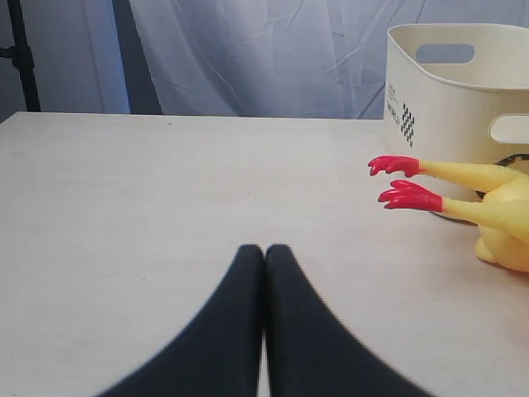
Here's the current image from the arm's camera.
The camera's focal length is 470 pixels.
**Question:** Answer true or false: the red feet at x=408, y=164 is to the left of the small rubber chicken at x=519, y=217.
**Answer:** True.

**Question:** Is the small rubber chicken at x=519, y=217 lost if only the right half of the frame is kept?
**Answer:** No.

